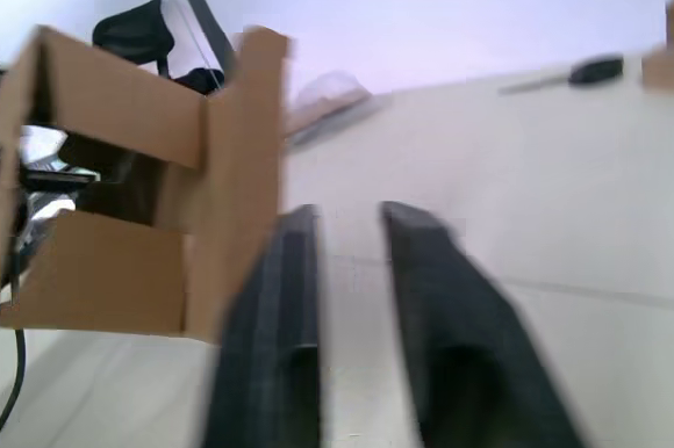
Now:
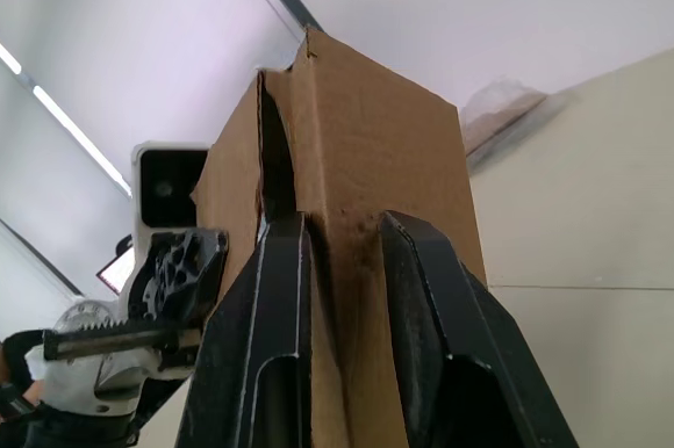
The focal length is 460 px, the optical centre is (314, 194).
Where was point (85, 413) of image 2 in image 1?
out of view
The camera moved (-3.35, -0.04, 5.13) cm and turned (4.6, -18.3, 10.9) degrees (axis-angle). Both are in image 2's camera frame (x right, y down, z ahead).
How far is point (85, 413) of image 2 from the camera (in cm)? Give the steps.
Same point in image 1: out of view, so can't triangulate
Depth ≈ 27.4 cm
